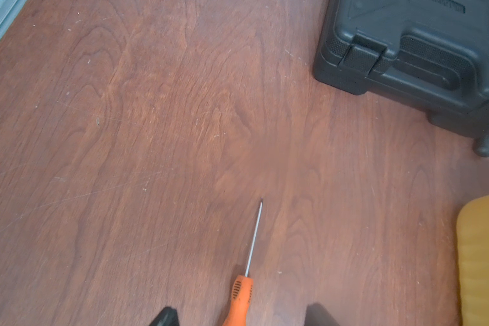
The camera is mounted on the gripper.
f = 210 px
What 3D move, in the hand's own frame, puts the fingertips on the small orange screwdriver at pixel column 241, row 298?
0.1 in to the left, 2.8 in down, 2.4 in forward
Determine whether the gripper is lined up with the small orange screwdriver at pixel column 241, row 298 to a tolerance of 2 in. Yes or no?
no
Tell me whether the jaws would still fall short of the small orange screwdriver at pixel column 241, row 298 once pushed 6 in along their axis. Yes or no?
no
